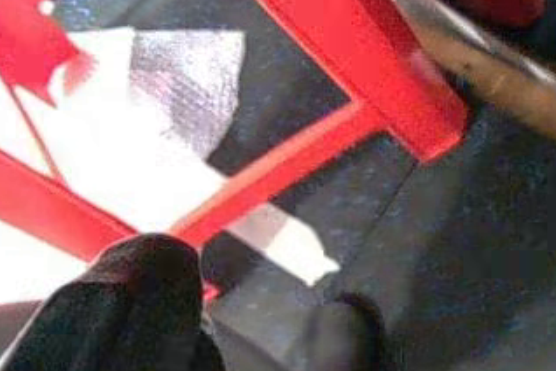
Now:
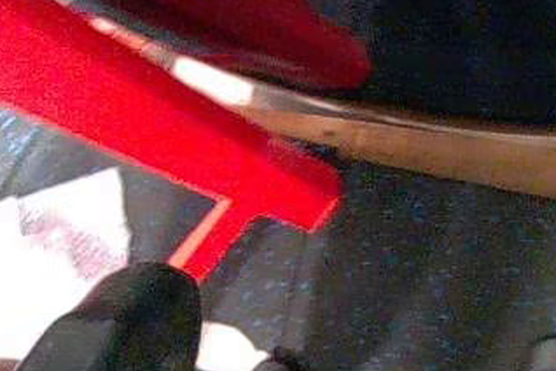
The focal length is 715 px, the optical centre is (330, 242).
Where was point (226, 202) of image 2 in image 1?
[359, 103]
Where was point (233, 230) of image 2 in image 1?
[352, 134]
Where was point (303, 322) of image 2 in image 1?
[382, 249]
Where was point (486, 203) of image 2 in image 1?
out of view
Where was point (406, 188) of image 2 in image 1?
[533, 150]
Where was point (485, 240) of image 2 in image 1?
out of view
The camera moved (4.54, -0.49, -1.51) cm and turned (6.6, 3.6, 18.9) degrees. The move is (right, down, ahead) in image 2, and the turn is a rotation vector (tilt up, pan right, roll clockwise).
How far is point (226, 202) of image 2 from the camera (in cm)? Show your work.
In image 1: (359, 103)
Lens distortion: small
Corrected for the turn = (359, 103) rotated by (-6.6, -3.6, -18.9) degrees = (282, 191)
Shift in x = 282 - 226 = 56 px
Pixels from centre = 282 - 330 = -48 px
Depth = (focal length · move right - pixels from centre · move ahead) / shift = (715 · 4.54 - (-48) · (-1.51)) / 56 = (3246.1 - 72.48) / 56 = 3173.62 / 56 = 56.7 cm
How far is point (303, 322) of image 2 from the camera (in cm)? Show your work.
In image 1: (382, 249)
Lens distortion: small
Corrected for the turn = (382, 249) rotated by (-6.6, -3.6, -18.9) degrees = (351, 320)
Shift in x = 351 - 303 = 48 px
Pixels from centre = 351 - 330 = 21 px
Depth = (focal length · move right - pixels from centre · move ahead) / shift = (715 · 4.54 - 21 · (-1.51)) / 48 = (3246.1 - (-31.71)) / 48 = 3277.81 / 48 = 68.3 cm
